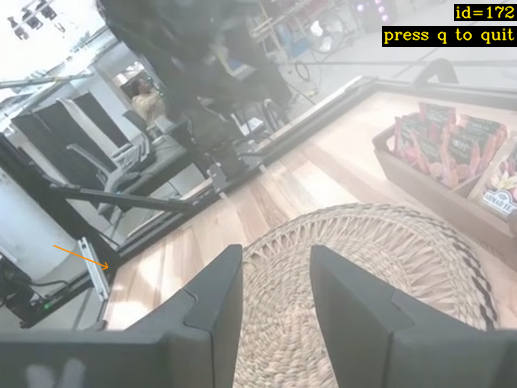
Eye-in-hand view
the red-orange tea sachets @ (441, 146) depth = 0.38 meters.
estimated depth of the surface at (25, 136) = 3.19 meters.
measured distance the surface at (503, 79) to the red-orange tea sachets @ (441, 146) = 2.18 meters.
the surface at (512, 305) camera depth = 0.28 meters.
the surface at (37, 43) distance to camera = 3.70 meters.
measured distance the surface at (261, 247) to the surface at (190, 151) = 0.69 meters.
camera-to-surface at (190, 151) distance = 1.14 meters.
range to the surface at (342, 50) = 4.64 meters.
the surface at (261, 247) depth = 0.52 meters.
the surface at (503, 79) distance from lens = 2.08 meters.
